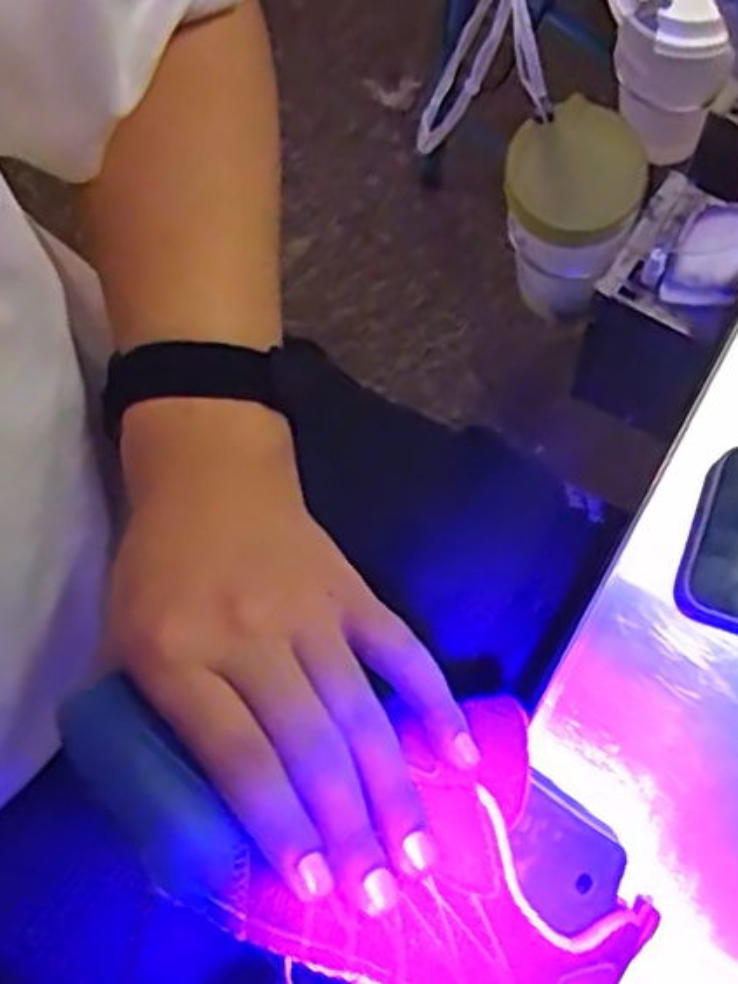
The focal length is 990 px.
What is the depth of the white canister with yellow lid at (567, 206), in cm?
57.8
